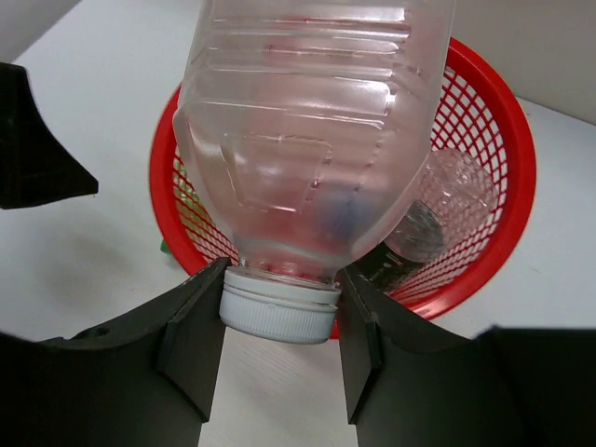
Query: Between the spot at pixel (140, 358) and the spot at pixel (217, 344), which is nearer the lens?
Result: The spot at pixel (140, 358).
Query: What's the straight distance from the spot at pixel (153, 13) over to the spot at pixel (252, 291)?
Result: Approx. 0.716 meters.
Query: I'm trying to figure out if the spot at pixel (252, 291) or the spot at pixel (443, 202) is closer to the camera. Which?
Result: The spot at pixel (252, 291).
